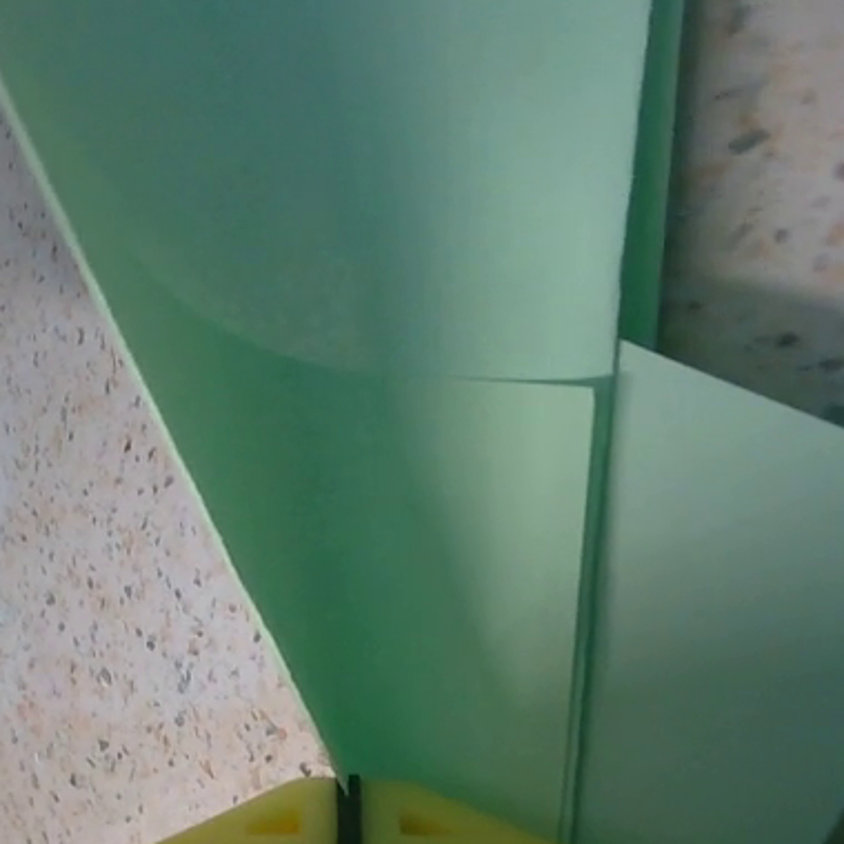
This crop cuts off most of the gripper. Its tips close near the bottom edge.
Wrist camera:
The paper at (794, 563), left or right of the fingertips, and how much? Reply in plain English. 0.037m right, approximately.
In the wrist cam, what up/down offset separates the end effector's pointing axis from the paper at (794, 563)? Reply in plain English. 0.036m up in the wrist view.
